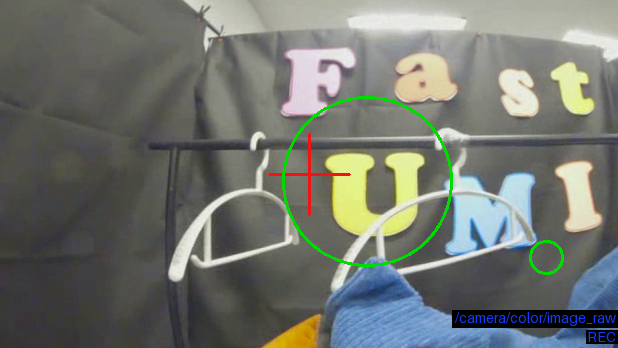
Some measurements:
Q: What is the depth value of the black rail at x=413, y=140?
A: 443 millimeters
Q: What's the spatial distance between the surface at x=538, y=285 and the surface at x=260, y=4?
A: 3302 millimeters
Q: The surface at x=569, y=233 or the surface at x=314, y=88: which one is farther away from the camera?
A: The surface at x=314, y=88
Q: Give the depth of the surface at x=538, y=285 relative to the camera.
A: 868 millimeters
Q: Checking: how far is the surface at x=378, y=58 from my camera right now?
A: 1239 millimeters
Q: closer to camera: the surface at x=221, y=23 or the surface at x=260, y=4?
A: The surface at x=221, y=23
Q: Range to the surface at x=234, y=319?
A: 1036 millimeters
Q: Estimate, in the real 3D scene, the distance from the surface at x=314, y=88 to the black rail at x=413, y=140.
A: 881 millimeters
